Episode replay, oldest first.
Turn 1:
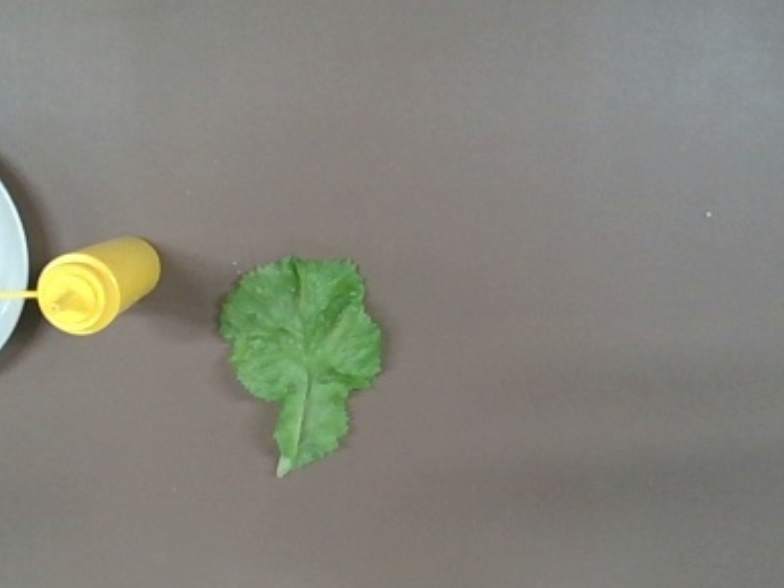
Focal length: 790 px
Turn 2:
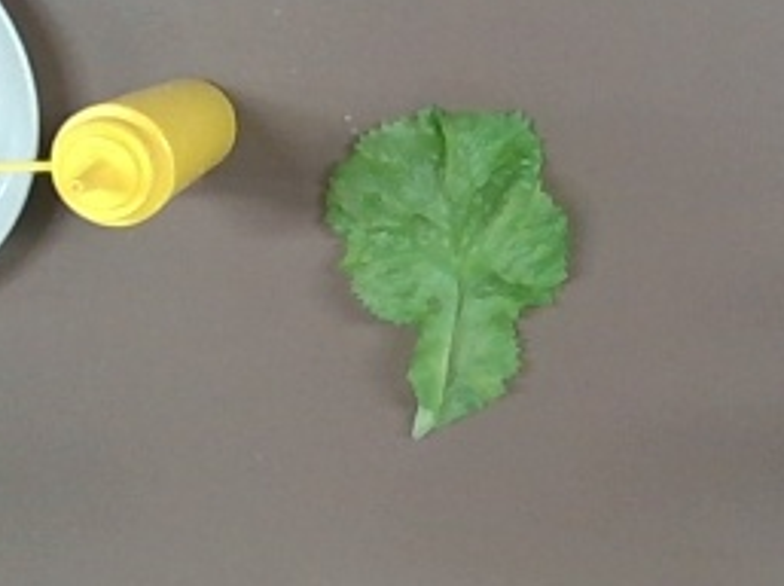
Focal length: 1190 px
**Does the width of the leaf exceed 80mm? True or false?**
true

